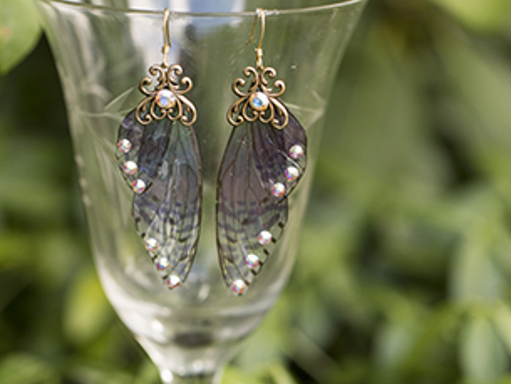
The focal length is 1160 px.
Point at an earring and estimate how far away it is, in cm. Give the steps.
Pixel: (257, 170)
Opposite edges: (243, 290), (263, 12)
Apparent span = √((263 - 243)² + (290 - 12)²) = 279 px
Actual span ≈ 5.9 cm
Distance = focal length × actual span / apparent span = 1160 × 5.9 / 279 = 24.5 cm
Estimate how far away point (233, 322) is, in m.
0.274
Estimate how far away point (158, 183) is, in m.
0.245
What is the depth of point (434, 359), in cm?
34.8
